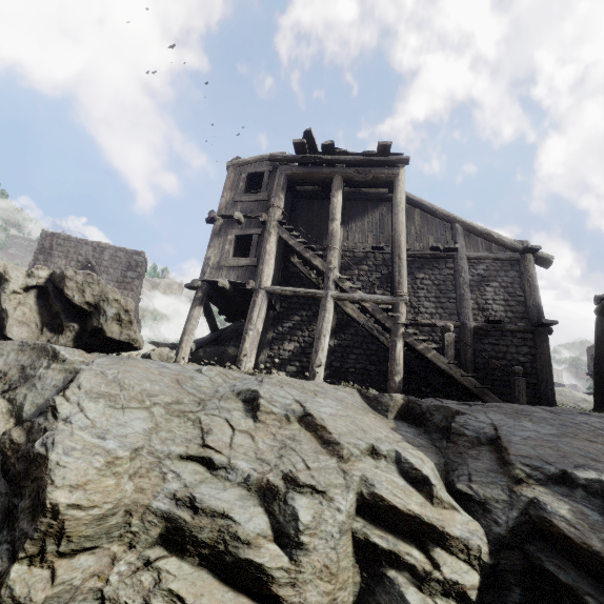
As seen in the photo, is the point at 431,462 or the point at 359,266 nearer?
the point at 431,462

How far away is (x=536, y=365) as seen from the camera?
11755 millimetres

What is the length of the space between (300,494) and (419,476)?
2.16 metres

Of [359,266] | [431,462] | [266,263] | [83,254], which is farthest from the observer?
[83,254]

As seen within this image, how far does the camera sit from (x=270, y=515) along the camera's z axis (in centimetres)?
479

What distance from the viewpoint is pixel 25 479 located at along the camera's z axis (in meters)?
4.36

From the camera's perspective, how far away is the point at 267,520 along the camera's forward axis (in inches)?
187

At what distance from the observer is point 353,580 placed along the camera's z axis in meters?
4.93

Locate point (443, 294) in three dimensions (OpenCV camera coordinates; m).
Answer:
(5.44, -0.30, 13.06)

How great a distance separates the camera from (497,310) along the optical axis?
41.2ft

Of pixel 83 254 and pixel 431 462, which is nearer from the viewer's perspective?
pixel 431 462

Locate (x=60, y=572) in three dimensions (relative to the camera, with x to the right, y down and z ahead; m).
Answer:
(-2.78, 3.12, 3.74)

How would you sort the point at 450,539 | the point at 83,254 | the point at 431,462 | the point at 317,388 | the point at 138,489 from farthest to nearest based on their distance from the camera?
the point at 83,254
the point at 317,388
the point at 431,462
the point at 450,539
the point at 138,489

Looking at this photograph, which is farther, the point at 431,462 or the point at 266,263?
the point at 266,263

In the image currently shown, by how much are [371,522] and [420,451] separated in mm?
1821

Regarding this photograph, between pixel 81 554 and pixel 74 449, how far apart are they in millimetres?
1218

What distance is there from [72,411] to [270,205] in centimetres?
976

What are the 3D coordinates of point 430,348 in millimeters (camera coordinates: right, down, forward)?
(3912, 1424, 10250)

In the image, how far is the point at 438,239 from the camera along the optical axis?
13.9 m

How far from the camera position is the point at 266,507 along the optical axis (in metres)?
4.86

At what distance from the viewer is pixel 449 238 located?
1384 centimetres

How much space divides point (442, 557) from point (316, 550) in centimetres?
196

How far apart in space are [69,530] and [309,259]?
9500mm
